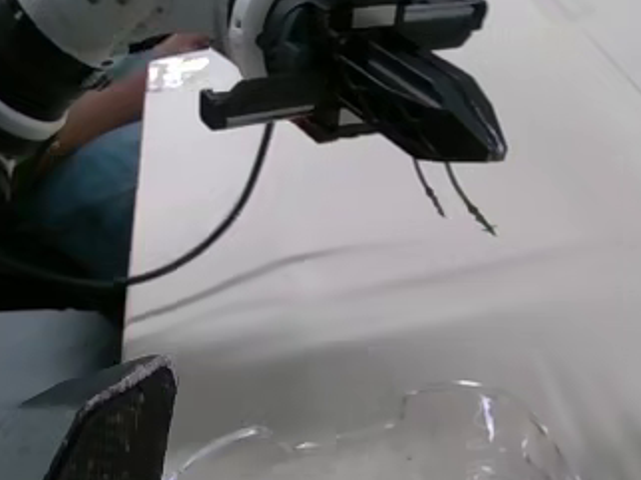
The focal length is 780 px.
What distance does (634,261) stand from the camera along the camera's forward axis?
0.437 m

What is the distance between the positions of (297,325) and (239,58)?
177 mm

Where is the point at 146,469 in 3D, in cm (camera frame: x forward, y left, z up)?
(8.8, 2.0, -2.6)

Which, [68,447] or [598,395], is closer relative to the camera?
[68,447]

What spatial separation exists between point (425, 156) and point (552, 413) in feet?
0.545

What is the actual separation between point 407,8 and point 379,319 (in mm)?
192

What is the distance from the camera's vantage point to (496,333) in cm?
41.4

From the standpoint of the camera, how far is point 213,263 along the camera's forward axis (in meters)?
0.507

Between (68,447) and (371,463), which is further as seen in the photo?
(371,463)

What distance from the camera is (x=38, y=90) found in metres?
0.366

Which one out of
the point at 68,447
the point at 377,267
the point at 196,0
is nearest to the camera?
the point at 68,447

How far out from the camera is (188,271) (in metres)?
0.506

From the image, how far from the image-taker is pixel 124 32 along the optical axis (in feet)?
1.147

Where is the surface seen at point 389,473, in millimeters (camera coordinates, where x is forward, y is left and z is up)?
(357, -32, -109)

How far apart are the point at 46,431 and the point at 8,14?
32.0 cm

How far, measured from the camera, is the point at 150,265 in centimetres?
51.7

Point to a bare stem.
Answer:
(430, 192)

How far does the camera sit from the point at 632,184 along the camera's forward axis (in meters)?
0.492
